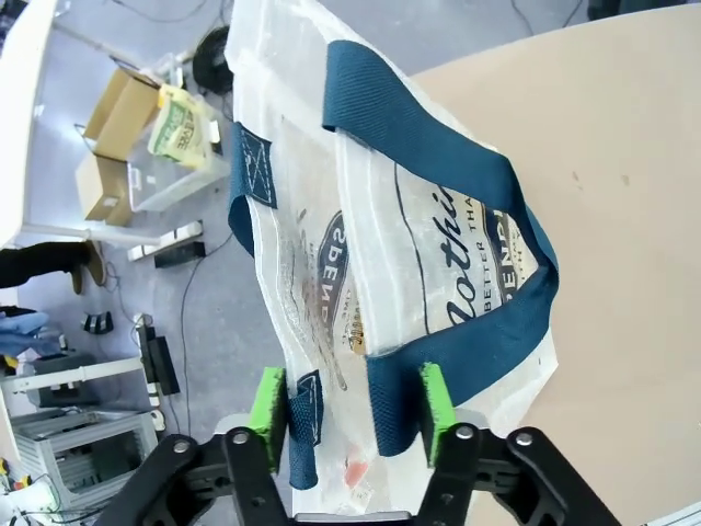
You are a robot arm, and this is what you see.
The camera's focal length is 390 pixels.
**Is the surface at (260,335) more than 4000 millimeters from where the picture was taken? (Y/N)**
N

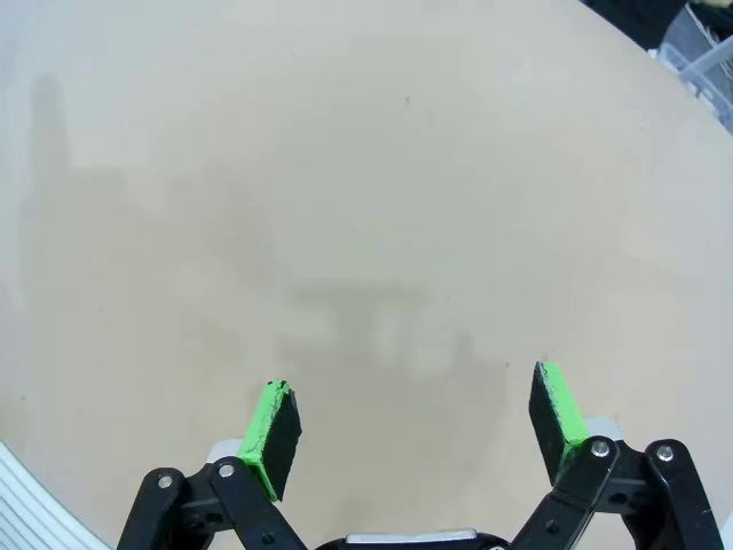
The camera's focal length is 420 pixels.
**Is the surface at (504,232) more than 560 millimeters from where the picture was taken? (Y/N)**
N

